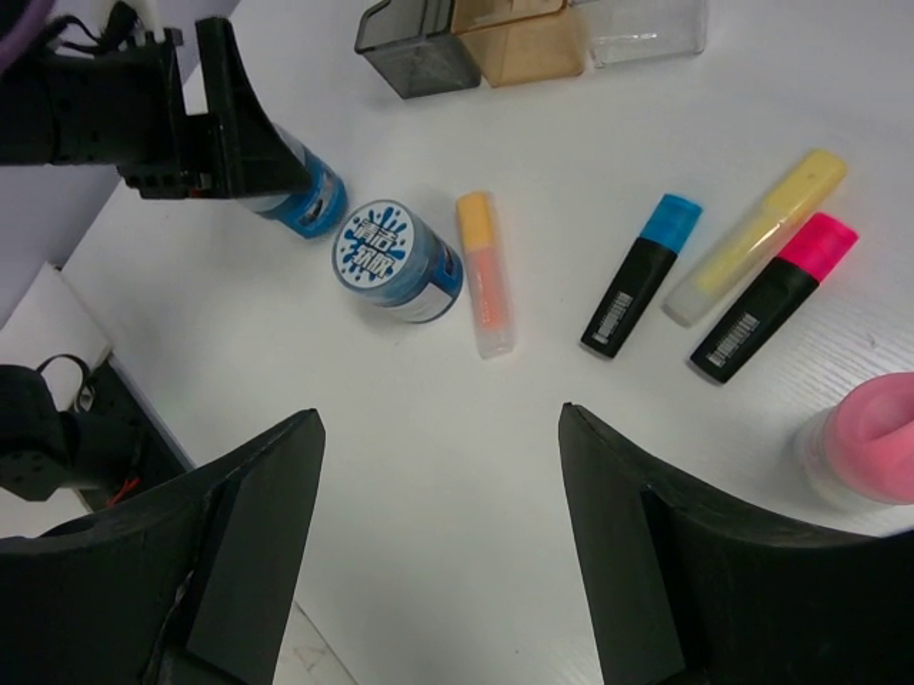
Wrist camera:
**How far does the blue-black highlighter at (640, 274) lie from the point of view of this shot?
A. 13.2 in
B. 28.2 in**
A

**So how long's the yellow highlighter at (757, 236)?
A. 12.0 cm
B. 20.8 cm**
A

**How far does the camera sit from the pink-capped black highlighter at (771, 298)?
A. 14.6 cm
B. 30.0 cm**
B

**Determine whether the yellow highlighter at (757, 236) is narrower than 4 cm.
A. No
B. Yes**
B

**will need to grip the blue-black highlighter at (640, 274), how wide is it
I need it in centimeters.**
2.5 cm

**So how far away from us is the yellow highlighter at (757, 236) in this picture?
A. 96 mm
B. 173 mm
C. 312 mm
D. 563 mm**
C

